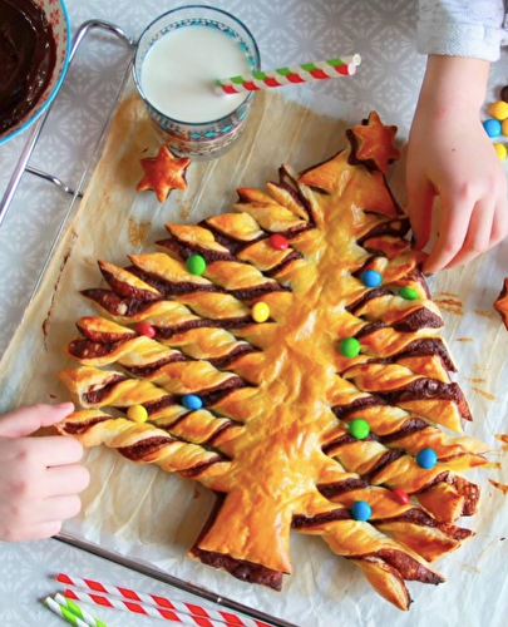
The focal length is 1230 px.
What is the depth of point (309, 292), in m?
0.818
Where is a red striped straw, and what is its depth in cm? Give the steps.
Position in the image: (290, 75)
Endpoints: (217, 88), (360, 62)
Size in pixels = √((360 - 217)² + (88 - 62)²) = 145 px
Actual size ≈ 9.1 cm
Depth = focal length · actual size / size in pixels = 1230 · 9.1 / 145 = 77.2 cm
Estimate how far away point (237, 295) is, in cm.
82.4
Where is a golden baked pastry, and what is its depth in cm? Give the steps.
Position in the image: (289, 378)
Endpoints: (202, 223), (409, 603)
Size in pixels = √((409 - 202)² + (603 - 223)²) = 433 px
Actual size ≈ 28.5 cm
Depth = focal length · actual size / size in pixels = 1230 · 28.5 / 433 = 81.0 cm
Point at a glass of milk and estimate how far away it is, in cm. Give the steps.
Position in the image: (193, 78)
Endpoints: (192, 5), (198, 157)
Size in pixels = √((198 - 192)² + (157 - 5)²) = 152 px
Actual size ≈ 10.0 cm
Depth = focal length · actual size / size in pixels = 1230 · 10.0 / 152 = 80.9 cm
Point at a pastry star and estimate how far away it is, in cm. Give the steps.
Position in the image: (375, 143)
Endpoints: (369, 115), (386, 171)
Size in pixels = √((386 - 369)² + (171 - 115)²) = 59 px
Actual size ≈ 3.9 cm
Depth = focal length · actual size / size in pixels = 1230 · 3.9 / 59 = 81.3 cm
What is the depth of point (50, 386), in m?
0.836
